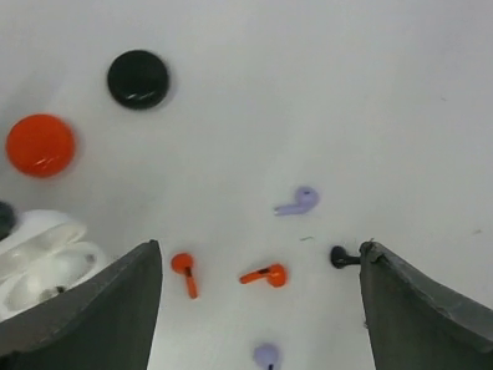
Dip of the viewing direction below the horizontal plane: 73 degrees
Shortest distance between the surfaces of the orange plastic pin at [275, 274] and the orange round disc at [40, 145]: 153 millimetres
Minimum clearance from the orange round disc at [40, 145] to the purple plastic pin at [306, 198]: 155 millimetres
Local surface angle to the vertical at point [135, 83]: 88 degrees
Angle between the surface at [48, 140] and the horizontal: 6 degrees
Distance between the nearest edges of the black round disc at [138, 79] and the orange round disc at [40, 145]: 39 millimetres
